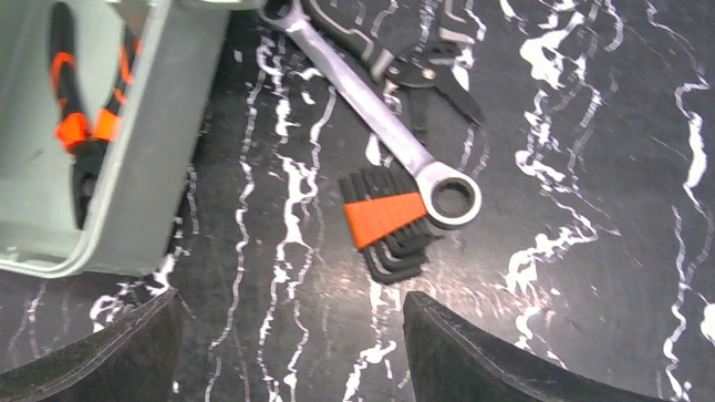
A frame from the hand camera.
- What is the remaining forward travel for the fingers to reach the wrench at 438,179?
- That'd be 0.149 m.
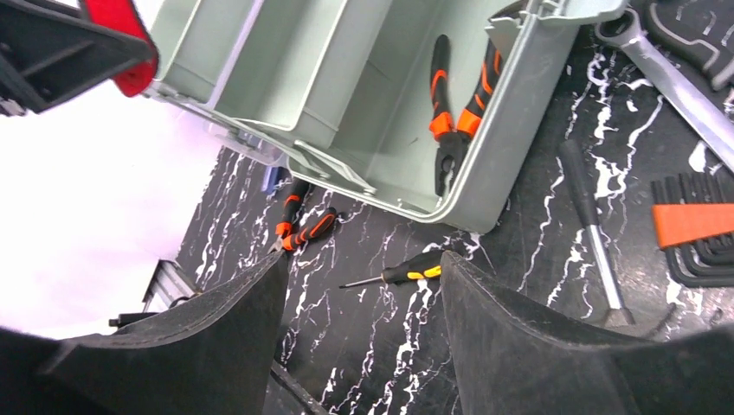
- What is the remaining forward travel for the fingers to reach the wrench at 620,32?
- That'd be 0.242 m.
